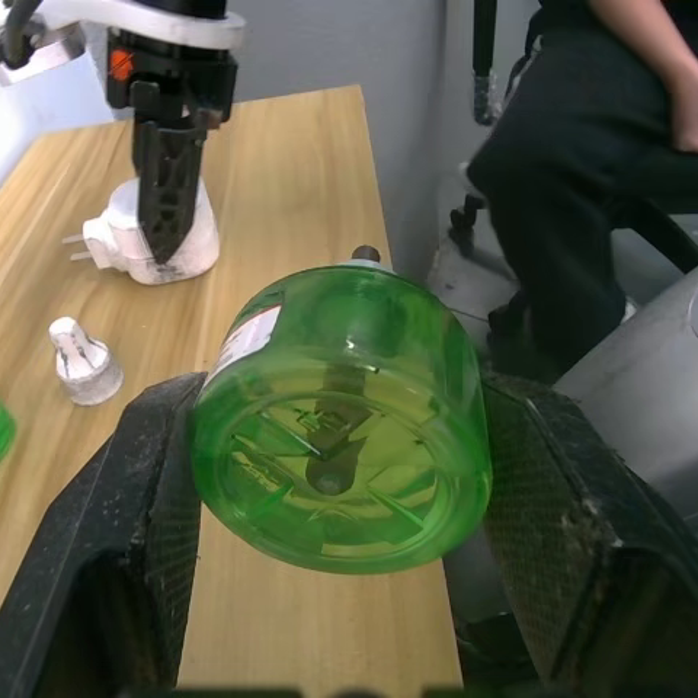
- If the camera had to face away from the small white cap at (89,371), which way would it rotate, right or left?
- right
- Should I tell a person facing the camera to turn to their left from the round translucent green bottle at (341,436) to find the small white cap at (89,371)?
- no
